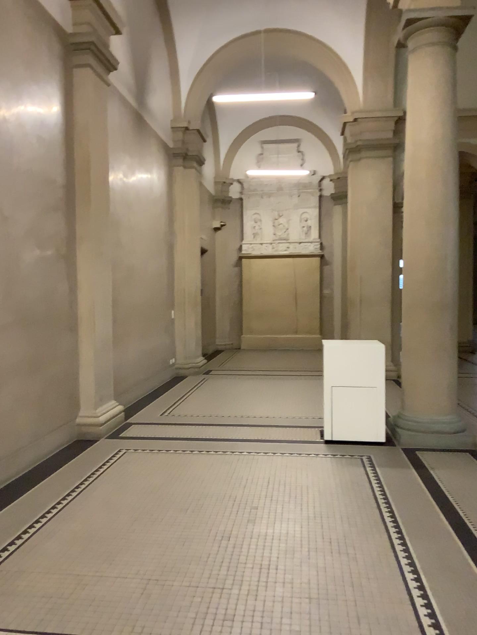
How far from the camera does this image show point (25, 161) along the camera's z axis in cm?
455

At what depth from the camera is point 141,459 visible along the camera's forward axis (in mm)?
4758

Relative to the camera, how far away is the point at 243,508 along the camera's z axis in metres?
3.67

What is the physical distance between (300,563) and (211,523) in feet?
2.40

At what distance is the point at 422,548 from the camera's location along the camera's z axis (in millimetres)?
3055

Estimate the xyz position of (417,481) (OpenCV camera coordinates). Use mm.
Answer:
(1385, 1291, 4098)

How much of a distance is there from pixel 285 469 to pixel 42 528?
2001 millimetres

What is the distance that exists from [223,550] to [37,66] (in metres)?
4.29

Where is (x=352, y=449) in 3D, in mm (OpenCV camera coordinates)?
(1075, 1267, 4996)

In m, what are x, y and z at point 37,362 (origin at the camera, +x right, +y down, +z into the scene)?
(-1.83, 0.42, 4.75)

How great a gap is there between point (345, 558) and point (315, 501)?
82 centimetres

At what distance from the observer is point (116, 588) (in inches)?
106

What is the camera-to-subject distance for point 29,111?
4586mm

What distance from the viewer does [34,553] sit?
3062mm

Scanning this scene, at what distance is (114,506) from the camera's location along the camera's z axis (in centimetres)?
371

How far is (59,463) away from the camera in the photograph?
4641 millimetres
